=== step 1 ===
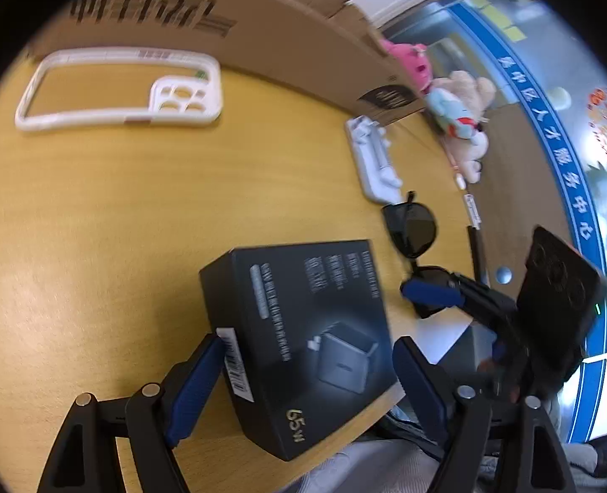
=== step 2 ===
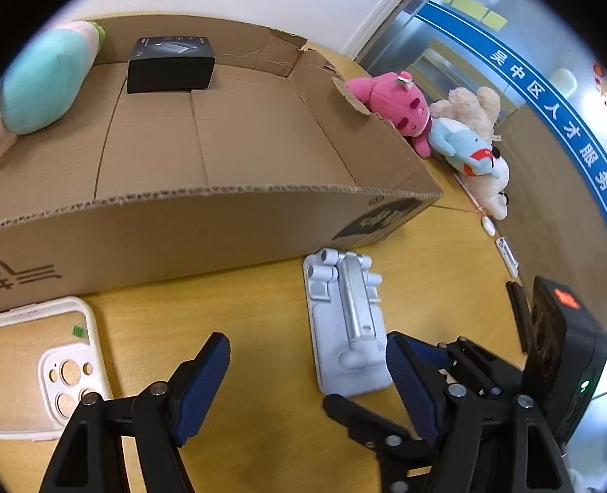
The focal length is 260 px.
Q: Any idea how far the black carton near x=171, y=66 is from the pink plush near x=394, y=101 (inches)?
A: Best guess: 15.3 in.
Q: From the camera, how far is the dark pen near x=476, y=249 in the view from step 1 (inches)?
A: 21.4 in.
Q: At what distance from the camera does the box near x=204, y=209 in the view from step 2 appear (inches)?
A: The camera is 3.6 in from the box near x=204, y=209 in the view from step 2.
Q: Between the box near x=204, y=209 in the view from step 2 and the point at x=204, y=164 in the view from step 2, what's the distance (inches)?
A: The distance is about 5.1 in.
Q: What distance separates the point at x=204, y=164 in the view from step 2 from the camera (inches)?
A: Estimated at 7.8 in.
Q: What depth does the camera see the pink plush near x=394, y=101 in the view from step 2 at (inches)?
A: I'd say 16.4 in.
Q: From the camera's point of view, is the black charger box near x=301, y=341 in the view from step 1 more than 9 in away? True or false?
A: False
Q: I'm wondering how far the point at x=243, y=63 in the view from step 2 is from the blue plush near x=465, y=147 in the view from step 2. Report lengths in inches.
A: 17.7 in or so.
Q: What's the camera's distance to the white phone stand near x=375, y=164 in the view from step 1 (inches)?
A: It's about 10.8 in away.
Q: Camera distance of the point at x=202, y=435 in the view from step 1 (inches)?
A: The camera is 4.1 in from the point at x=202, y=435 in the view from step 1.
